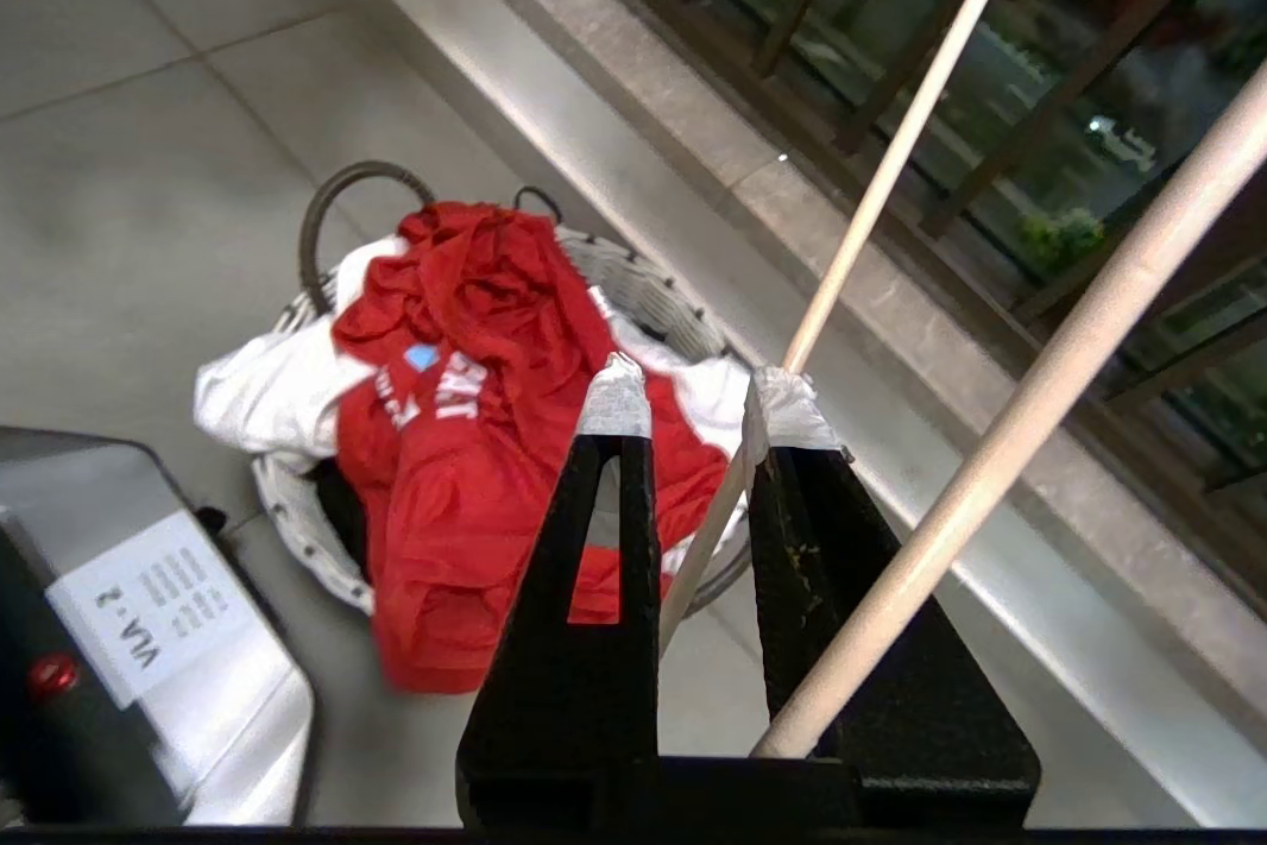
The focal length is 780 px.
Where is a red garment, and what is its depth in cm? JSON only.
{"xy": [472, 320], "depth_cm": 52.5}
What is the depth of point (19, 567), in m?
0.53
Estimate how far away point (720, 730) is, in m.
0.85
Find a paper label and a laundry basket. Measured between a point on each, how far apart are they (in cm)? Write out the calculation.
Paper label: at (150, 603), depth ~ 53.8 cm
Laundry basket: at (298, 498), depth ~ 55.1 cm
Difference across the image ~ 12.2 cm
Depth difference = 55.1 - 53.8 = 1.3 cm
Distance = sqrt(difference across the image**2 + depth difference**2) = sqrt(12.2**2 + 1.3**2) = 12.3 cm
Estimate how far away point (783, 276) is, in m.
0.85
